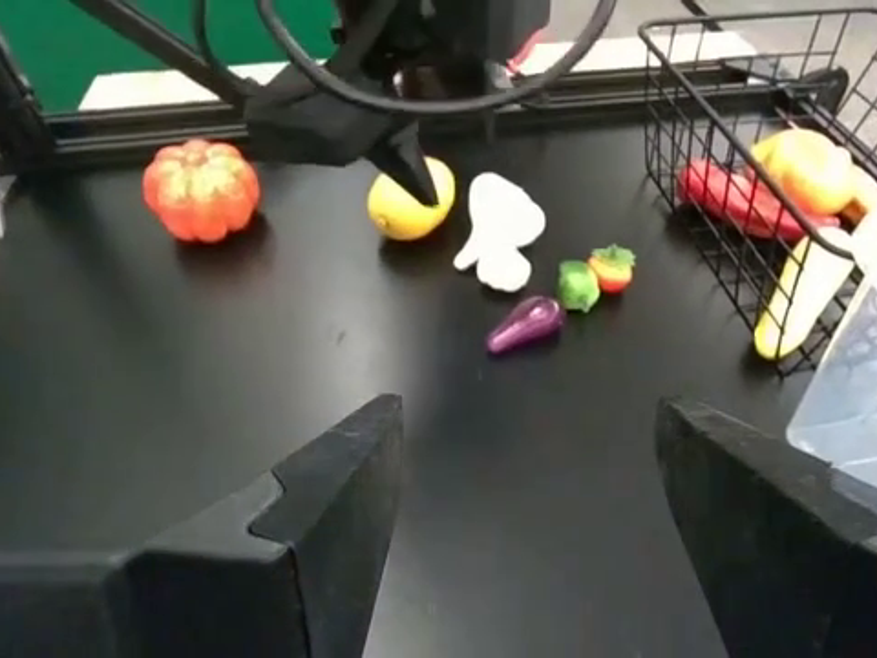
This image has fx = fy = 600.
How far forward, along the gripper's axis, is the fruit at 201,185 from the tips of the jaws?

~34.3 cm.

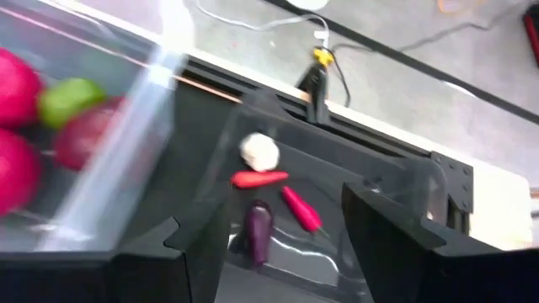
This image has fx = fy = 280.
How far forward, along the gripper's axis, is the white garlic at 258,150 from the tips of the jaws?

~15.8 cm.

